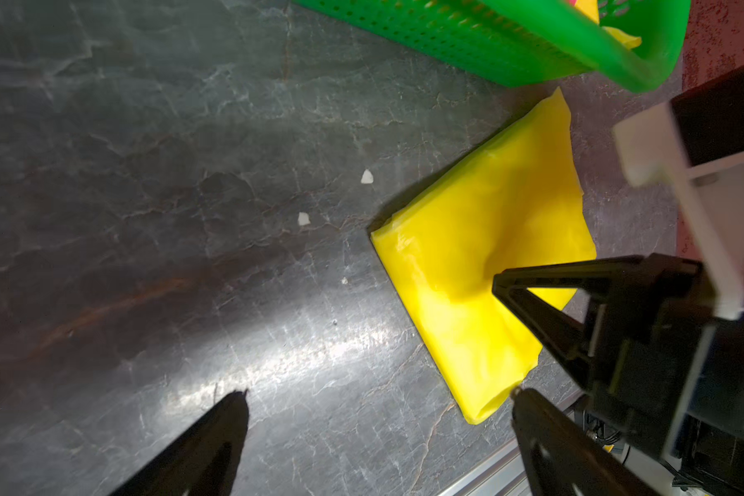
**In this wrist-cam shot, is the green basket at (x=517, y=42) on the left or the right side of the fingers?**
right

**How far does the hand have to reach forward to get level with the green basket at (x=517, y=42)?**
about 12.3 centimetres

